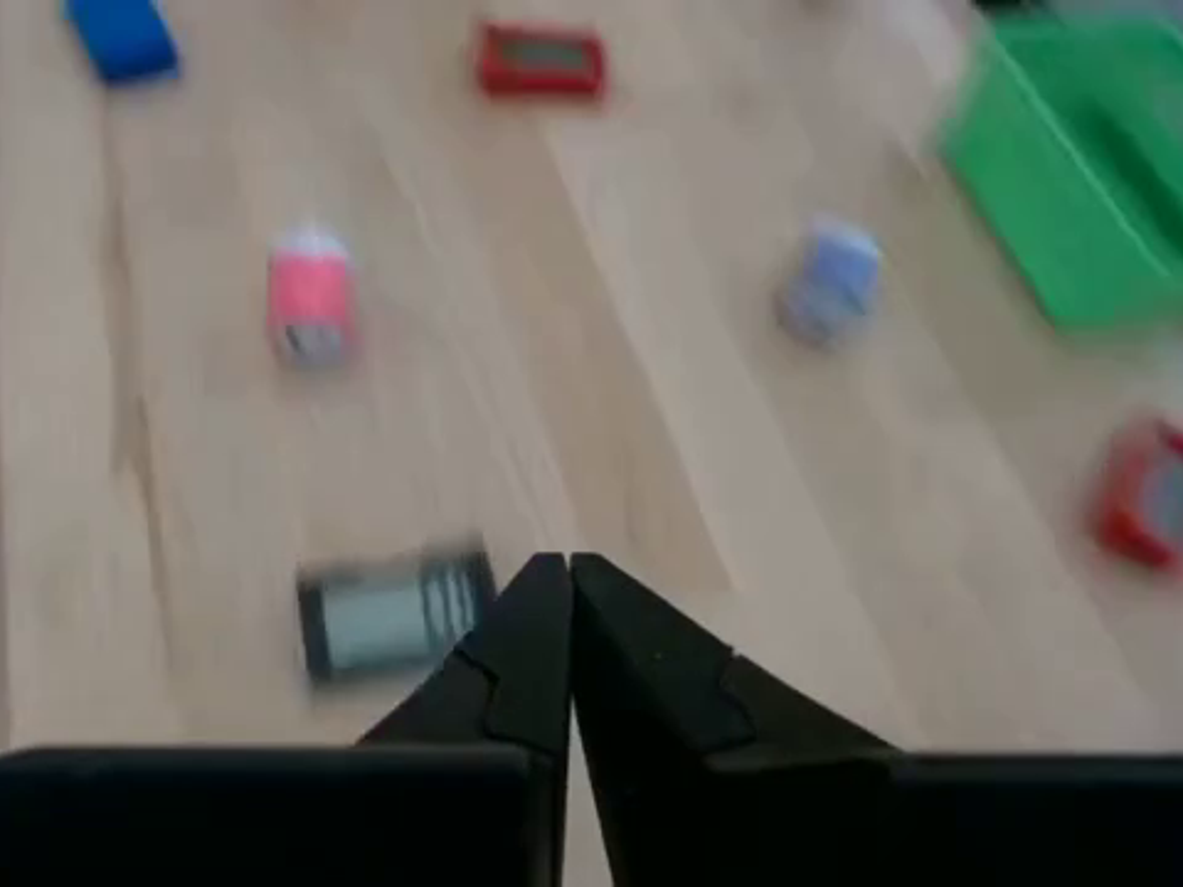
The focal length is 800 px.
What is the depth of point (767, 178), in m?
0.384
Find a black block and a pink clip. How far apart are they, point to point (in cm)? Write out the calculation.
Black block: pixel (398, 612), depth: about 24.8 cm
Pink clip: pixel (306, 296), depth: about 27.3 cm
Gap across the image: about 10.8 cm
Depth gap = 27.3 - 24.8 = 2.5 cm
Total distance = sqrt(gap across the image^2 + depth gap^2) = sqrt(10.8^2 + 2.5^2) = 11.1 cm
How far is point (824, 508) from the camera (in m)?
0.302
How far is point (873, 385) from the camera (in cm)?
33.4
